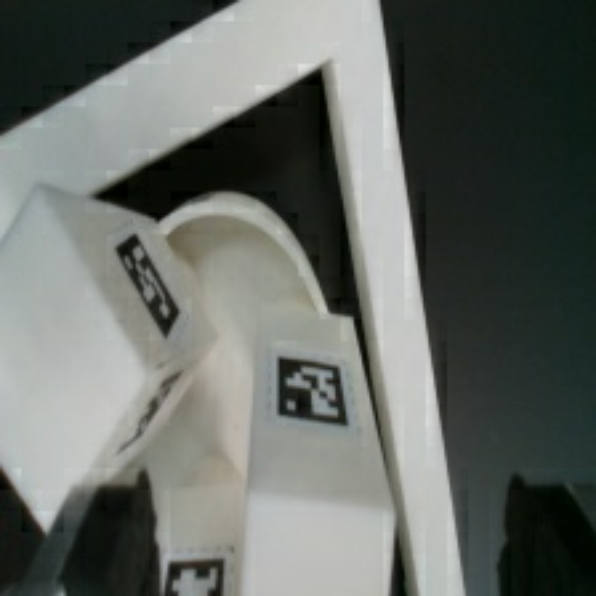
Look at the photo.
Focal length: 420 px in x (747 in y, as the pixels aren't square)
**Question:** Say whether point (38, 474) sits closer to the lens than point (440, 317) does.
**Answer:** Yes

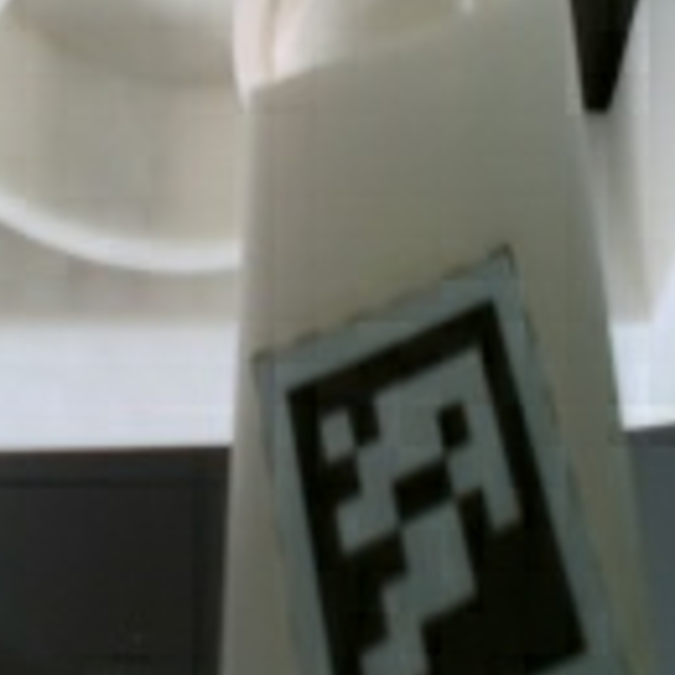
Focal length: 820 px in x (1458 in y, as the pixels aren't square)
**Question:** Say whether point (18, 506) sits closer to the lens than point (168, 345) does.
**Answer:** No

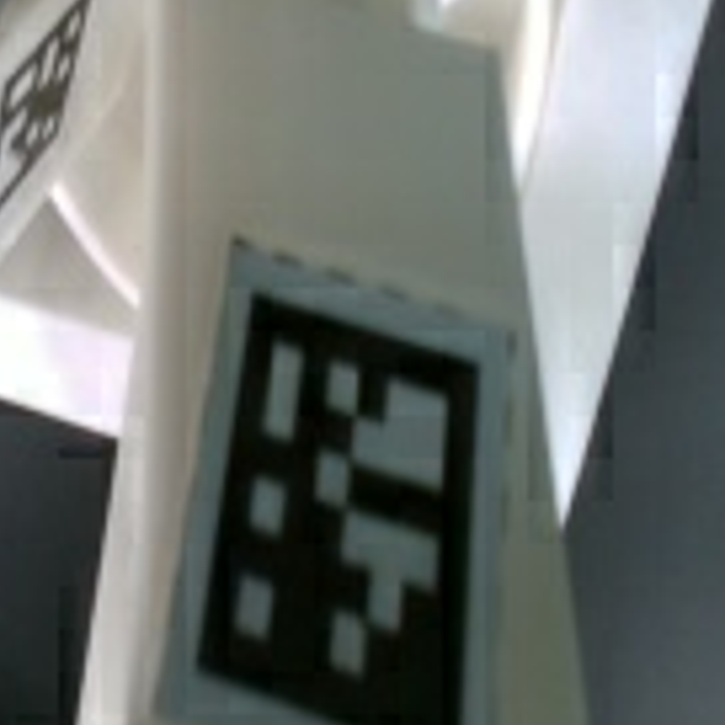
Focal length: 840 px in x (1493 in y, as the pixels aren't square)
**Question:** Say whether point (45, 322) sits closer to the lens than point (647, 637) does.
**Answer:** Yes

